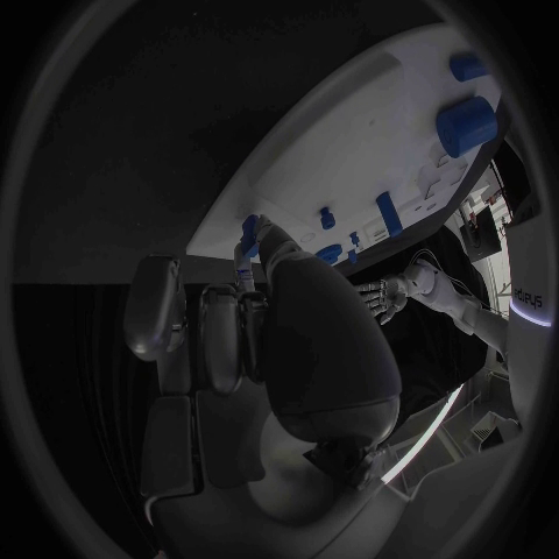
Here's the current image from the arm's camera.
Input: I want to know how far pixel [387, 135] is from the camera. A rough figure will do.
Output: 0.07 m
Input: I want to know how far pixel [361, 149] is from the camera. A rough figure will do.
Output: 0.08 m
Input: I want to know how far pixel [176, 193] is from the camera. A rough figure will do.
Output: 0.10 m
Input: I want to know how far pixel [395, 157] is from the camera. A rough figure will do.
Output: 0.09 m
